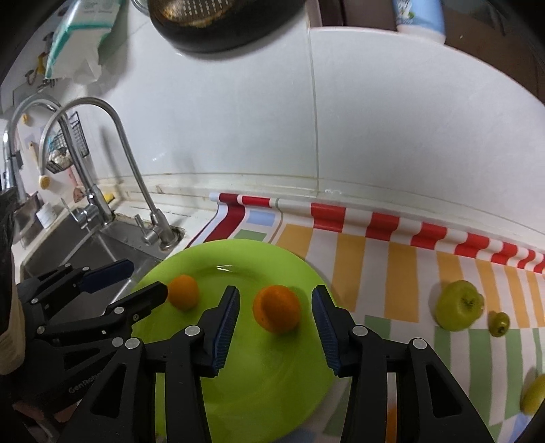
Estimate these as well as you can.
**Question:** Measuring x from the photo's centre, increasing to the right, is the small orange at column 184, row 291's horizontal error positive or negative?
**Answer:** Negative.

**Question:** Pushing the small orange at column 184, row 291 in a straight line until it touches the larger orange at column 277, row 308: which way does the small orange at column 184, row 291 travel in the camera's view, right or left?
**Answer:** Right.

